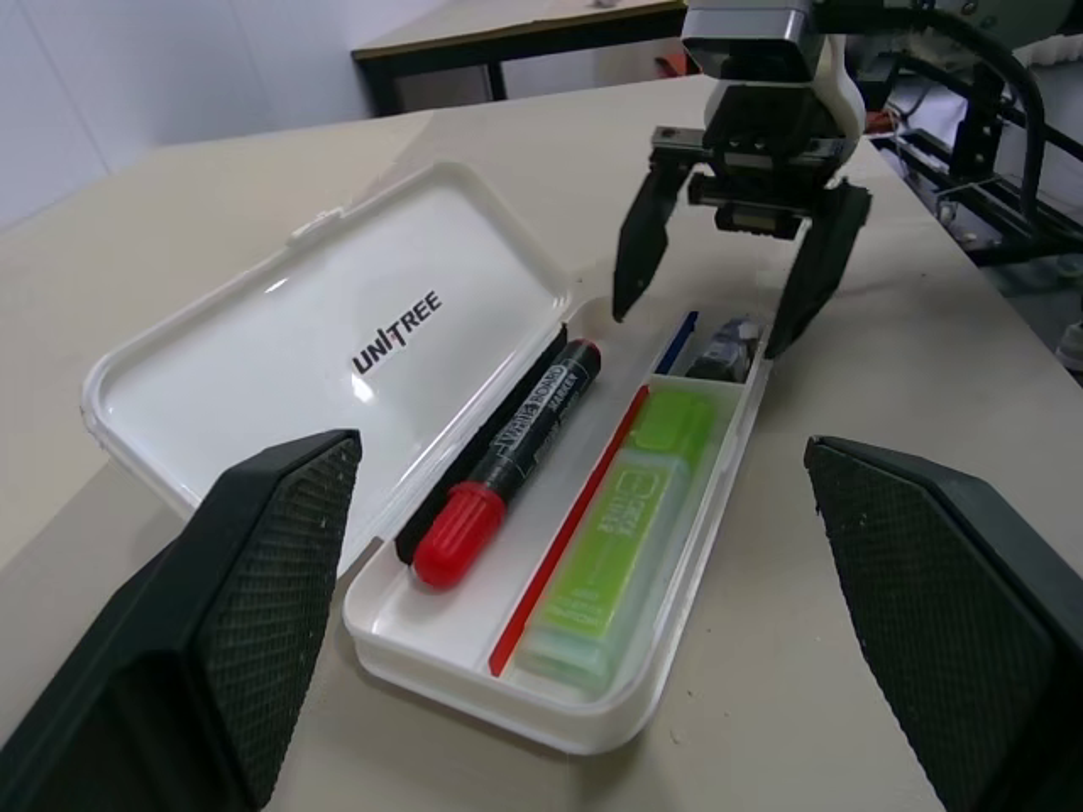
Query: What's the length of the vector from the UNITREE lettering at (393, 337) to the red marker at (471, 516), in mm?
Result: 75 mm
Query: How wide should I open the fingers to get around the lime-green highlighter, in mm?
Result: 25 mm
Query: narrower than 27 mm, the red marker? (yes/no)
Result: yes
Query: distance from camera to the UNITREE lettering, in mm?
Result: 243 mm
